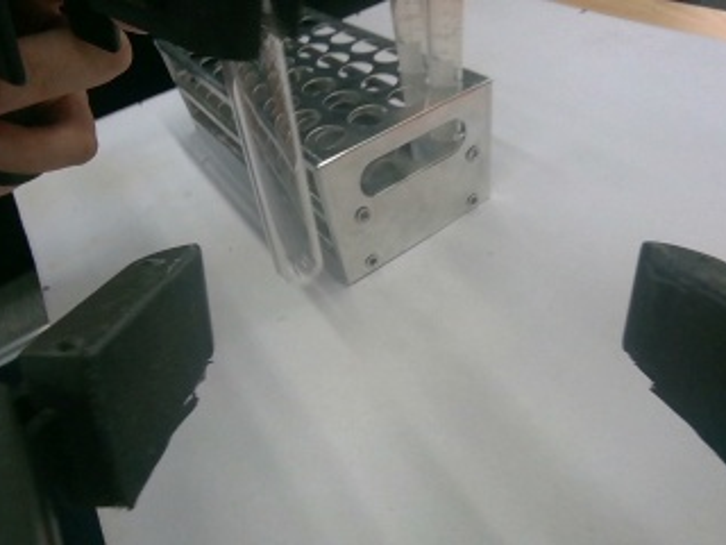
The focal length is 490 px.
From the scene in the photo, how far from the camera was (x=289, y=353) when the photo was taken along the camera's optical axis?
237mm

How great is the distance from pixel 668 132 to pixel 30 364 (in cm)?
34.5

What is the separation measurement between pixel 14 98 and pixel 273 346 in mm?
140

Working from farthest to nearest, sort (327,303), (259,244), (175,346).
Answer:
(259,244)
(327,303)
(175,346)

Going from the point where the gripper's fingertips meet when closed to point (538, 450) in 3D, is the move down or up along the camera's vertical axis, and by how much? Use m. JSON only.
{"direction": "down", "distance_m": 0.061}

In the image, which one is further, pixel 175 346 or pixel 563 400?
pixel 563 400

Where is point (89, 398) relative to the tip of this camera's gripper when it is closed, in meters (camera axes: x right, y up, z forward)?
(-0.048, -0.010, -0.047)

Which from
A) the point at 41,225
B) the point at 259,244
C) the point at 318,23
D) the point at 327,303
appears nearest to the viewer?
the point at 327,303

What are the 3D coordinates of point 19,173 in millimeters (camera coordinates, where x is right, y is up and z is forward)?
(-121, 35, 178)

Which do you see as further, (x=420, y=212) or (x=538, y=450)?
(x=420, y=212)

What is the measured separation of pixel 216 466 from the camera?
204 mm

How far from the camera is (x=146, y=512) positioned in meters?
0.196

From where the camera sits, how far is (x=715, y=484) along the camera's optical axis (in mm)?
162

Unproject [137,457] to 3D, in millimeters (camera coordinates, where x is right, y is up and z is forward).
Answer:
(-32, -26, 71)

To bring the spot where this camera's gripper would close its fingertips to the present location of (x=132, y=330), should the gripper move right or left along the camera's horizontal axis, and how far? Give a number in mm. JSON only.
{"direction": "left", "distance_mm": 46}

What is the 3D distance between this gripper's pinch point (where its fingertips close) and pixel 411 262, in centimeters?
15.2

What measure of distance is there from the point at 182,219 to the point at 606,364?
26.6 centimetres

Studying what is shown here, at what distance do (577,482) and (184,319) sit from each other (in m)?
0.152

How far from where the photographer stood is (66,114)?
7.08 inches

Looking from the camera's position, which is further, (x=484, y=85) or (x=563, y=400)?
(x=484, y=85)

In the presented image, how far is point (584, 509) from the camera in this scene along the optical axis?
165mm

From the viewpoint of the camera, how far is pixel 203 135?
0.404m

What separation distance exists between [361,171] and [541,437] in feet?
0.437

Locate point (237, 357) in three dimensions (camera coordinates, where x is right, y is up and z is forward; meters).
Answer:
(-0.061, -0.041, 0.242)

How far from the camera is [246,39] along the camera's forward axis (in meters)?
0.104

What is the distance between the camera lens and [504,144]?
1.057 feet

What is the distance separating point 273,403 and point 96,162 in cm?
29.3
